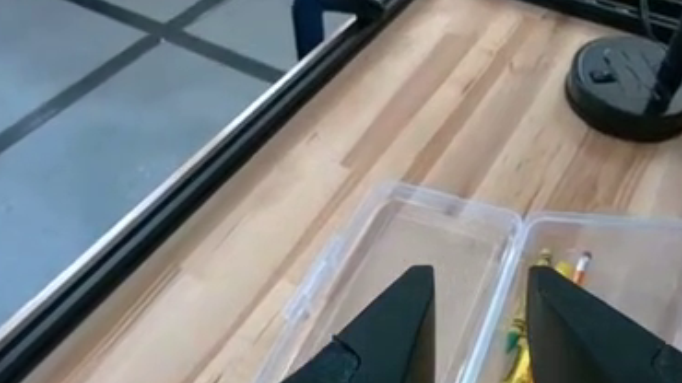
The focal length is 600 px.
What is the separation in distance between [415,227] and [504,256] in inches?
2.85

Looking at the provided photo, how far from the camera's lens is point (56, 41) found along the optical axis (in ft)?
7.46

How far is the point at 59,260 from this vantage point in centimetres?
160.6

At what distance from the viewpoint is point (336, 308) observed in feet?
1.39

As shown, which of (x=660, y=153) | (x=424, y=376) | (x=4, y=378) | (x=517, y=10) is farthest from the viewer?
(x=517, y=10)

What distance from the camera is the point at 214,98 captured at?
199.4cm

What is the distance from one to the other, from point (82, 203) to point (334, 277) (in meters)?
1.46

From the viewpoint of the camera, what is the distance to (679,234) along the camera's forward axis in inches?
17.24

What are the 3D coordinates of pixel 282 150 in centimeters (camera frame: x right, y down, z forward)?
(-4.8, -3.6, 53.3)

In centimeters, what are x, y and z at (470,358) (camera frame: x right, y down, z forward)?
(8.7, 11.1, 38.8)

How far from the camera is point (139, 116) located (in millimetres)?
1959

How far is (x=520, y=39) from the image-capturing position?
2.039 ft

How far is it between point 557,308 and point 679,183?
0.47 meters

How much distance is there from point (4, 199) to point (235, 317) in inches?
62.20

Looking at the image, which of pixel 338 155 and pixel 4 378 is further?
pixel 338 155

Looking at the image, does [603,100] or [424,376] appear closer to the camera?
[424,376]

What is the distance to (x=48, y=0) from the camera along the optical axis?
2459 millimetres

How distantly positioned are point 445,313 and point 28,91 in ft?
6.65

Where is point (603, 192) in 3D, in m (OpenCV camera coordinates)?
(0.220, 0.001, 0.474)

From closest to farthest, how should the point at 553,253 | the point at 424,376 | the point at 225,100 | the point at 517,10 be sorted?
the point at 424,376
the point at 553,253
the point at 517,10
the point at 225,100

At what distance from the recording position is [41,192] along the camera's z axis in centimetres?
177.9

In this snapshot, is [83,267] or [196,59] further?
[196,59]

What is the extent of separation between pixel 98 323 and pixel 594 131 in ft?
1.41
